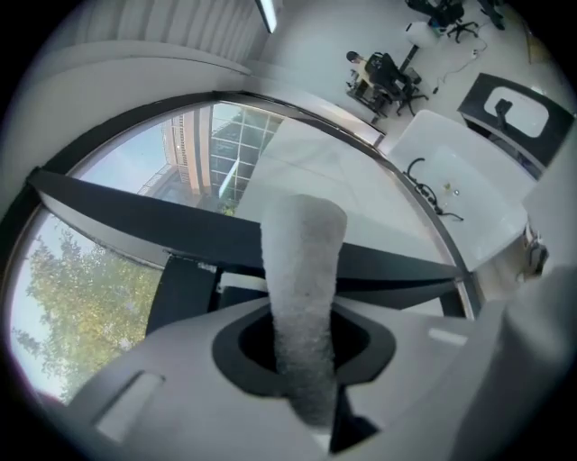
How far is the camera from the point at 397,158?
1.139 metres

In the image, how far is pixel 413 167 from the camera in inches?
39.67

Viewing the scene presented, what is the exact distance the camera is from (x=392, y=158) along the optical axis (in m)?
1.174

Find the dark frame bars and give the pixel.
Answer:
[134,221]

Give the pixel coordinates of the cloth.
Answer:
(303, 261)
